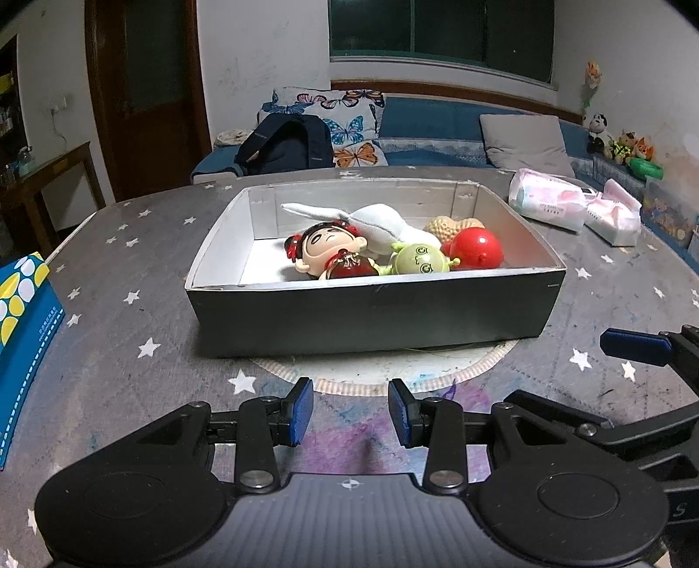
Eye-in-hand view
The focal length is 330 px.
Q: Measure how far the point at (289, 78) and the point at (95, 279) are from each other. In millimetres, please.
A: 1786 millimetres
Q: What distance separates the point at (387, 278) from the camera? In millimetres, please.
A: 199 millimetres
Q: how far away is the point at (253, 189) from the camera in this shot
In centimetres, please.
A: 33.0 centimetres
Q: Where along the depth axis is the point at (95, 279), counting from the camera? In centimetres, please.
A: 33.4 centimetres
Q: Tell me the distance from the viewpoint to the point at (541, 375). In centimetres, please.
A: 22.0 centimetres
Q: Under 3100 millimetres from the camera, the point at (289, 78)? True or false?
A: true
